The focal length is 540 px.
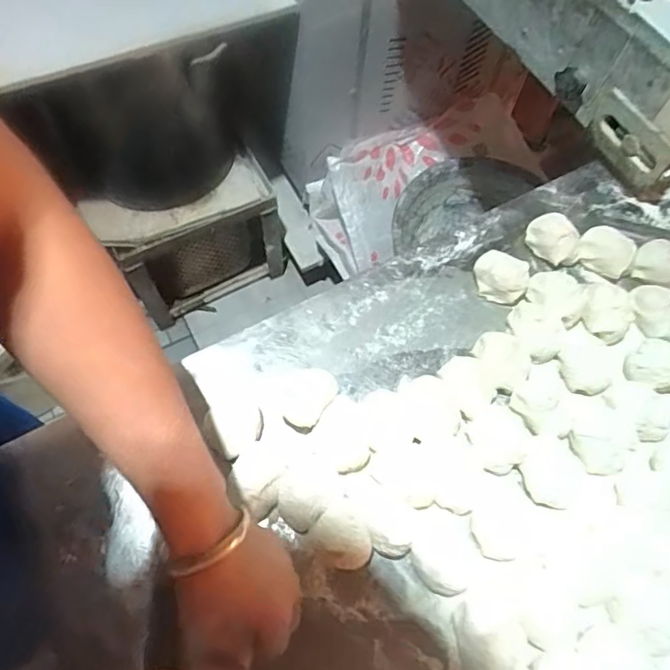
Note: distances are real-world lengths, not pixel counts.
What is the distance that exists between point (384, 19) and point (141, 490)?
896 millimetres

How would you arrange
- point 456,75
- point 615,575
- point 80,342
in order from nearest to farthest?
point 80,342, point 615,575, point 456,75

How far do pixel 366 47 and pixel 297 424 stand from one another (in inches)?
30.07

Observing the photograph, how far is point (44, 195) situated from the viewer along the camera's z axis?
0.275 meters

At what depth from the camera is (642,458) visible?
472 mm

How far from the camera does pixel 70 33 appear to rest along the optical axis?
3.569ft

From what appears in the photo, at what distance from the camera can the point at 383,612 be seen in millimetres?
418

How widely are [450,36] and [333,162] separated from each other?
12.26 inches

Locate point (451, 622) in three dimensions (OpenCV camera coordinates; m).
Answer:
(0.090, 0.221, 0.414)

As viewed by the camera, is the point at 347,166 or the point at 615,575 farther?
the point at 347,166

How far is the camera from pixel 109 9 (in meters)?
1.053

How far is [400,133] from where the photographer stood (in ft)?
3.859

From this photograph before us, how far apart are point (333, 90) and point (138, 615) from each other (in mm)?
924

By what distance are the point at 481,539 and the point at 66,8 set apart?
122.0 cm

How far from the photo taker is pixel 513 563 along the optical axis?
43.1cm

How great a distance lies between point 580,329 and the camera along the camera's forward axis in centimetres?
52.7

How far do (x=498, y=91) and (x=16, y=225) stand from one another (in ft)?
3.826

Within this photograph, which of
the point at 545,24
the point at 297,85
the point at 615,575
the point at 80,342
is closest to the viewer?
the point at 80,342

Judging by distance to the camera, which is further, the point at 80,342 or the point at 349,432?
the point at 349,432

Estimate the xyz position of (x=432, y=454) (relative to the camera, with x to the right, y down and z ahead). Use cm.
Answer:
(8.3, 10.2, 45.9)

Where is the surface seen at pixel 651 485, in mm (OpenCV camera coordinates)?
(260, 123, 442)

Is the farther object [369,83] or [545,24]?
[369,83]

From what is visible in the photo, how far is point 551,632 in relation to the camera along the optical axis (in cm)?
41.1
